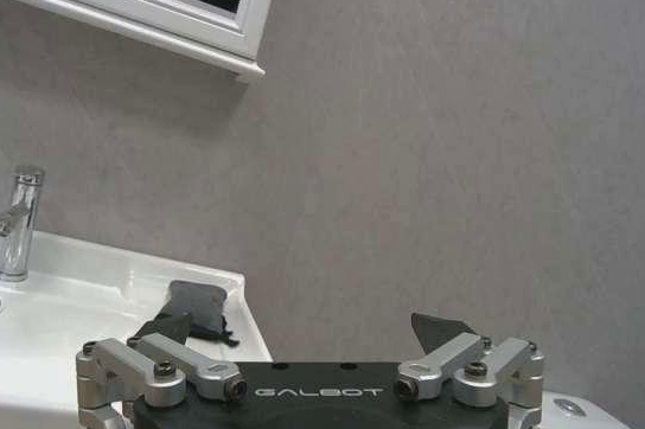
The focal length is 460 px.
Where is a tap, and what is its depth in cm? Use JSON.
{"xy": [13, 224], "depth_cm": 66.3}
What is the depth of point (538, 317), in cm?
112.3
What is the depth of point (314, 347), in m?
1.00
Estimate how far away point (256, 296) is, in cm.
94.7
